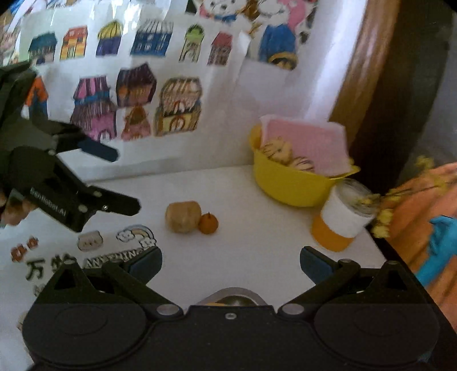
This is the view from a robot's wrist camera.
Operator: Estimate how far from the lens the tan fruit at pixel <183, 217> is.
Robot: 0.271 metres
Operator: Estimate how far from the lens the small orange fruit at pixel <208, 224> is.
Robot: 0.297 metres
Operator: Would you say the tan fruit at pixel <183, 217> is wider than 0.02 metres? (yes/no)
Robot: yes
Operator: The small orange fruit at pixel <208, 224> and the tan fruit at pixel <183, 217>: distance?
Robot: 0.042 metres
